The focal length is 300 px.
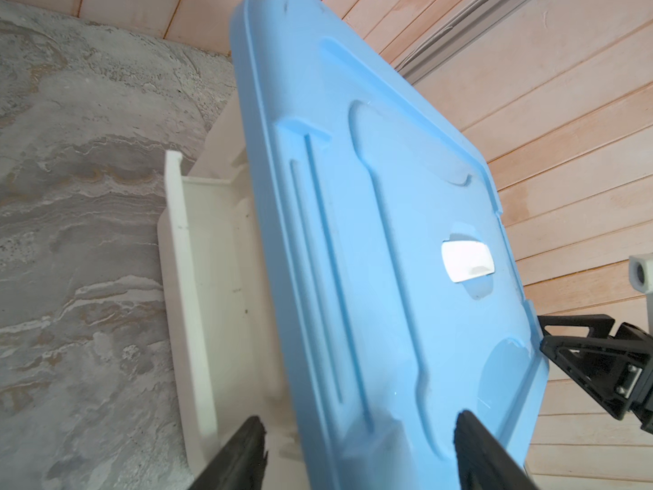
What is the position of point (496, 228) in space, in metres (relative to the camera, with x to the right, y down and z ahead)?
(0.181, -0.016, 0.303)

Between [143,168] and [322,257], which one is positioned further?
[143,168]

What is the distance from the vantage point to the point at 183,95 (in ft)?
0.99

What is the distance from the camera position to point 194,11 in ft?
0.97

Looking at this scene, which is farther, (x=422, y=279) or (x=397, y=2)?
(x=397, y=2)

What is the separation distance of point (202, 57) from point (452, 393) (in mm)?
365

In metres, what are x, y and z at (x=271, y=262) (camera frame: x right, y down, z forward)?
(-0.017, 0.006, 0.097)

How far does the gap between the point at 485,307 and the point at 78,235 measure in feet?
0.91

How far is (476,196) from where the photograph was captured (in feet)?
0.91

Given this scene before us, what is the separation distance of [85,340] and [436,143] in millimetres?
267

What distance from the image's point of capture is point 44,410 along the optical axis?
17.8cm

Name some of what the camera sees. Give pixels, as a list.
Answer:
- white side latch (184, 281)

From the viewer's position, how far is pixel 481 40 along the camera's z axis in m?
0.51

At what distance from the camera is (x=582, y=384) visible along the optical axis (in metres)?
0.25

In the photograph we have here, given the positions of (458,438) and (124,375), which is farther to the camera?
(124,375)

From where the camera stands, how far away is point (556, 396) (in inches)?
22.91

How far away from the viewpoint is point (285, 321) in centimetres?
9.1

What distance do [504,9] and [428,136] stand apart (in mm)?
426
